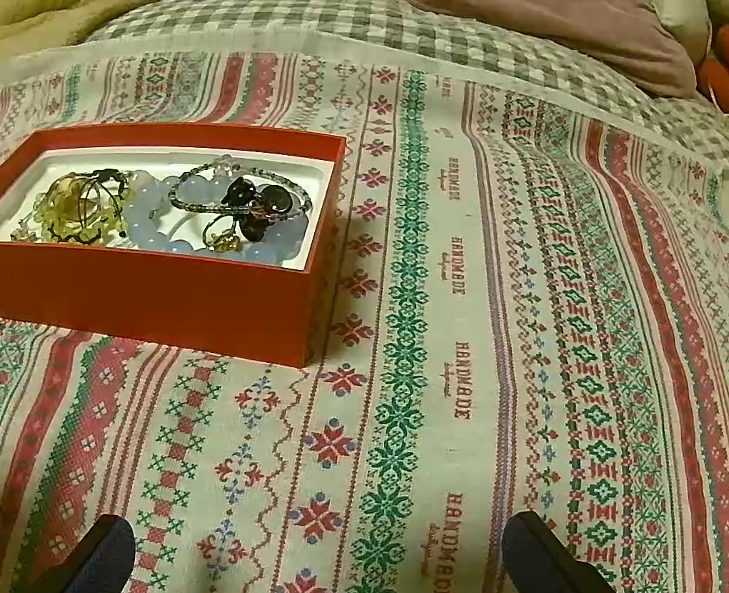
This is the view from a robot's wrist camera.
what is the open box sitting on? a patterned cloth
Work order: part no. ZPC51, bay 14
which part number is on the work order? ZPC51
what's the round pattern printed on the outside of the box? There's no round pattern on it, the outside of the box is plain.
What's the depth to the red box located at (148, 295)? 15.0 centimeters
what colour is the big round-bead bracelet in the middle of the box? It's pale blue.
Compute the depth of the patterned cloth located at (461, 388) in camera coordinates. 17.6 centimeters
